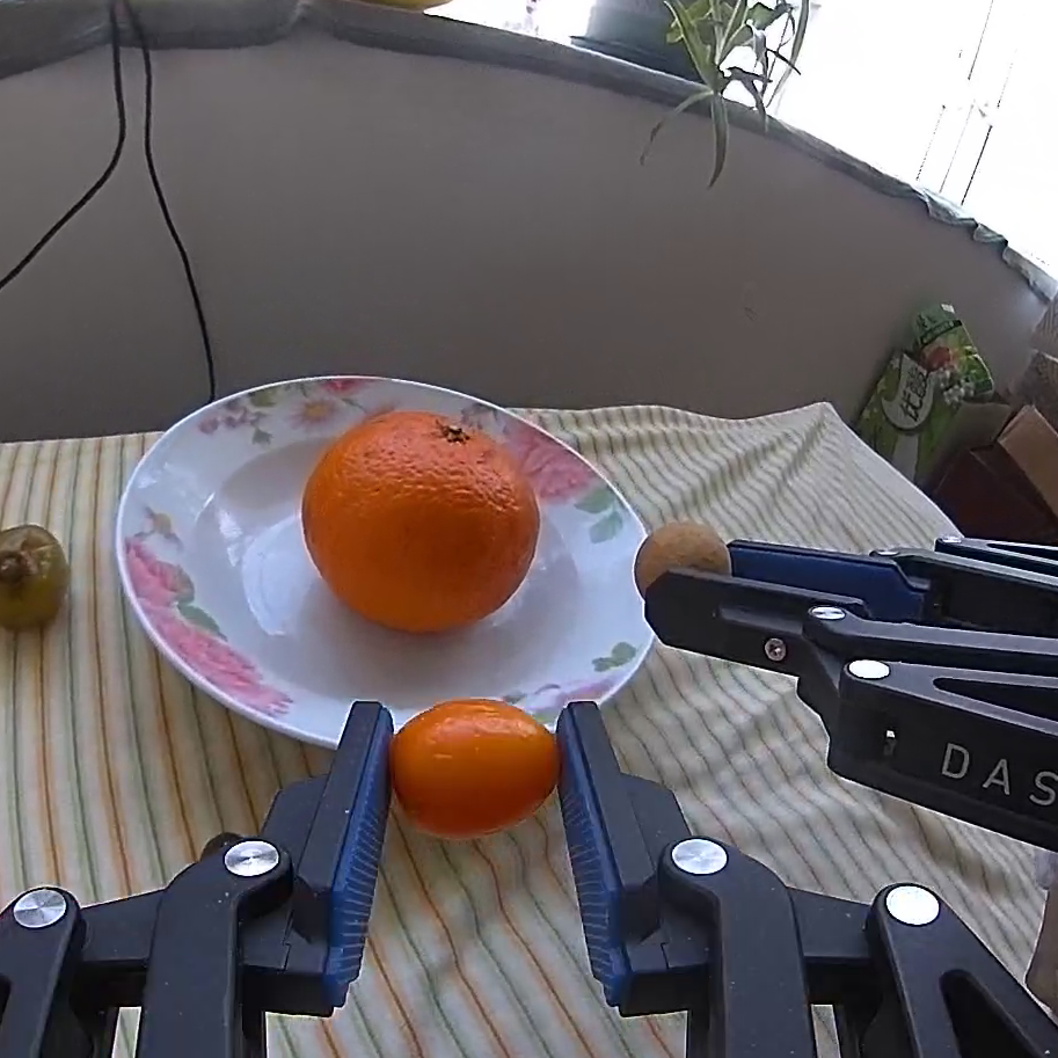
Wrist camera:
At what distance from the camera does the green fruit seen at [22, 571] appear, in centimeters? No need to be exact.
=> 18 centimeters
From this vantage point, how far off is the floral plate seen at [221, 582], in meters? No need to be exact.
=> 0.21 meters
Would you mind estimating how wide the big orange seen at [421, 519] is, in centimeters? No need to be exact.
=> 7 centimeters
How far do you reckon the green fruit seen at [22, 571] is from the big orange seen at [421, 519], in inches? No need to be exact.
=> 5 inches
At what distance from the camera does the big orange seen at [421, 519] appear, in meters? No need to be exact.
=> 0.19 meters
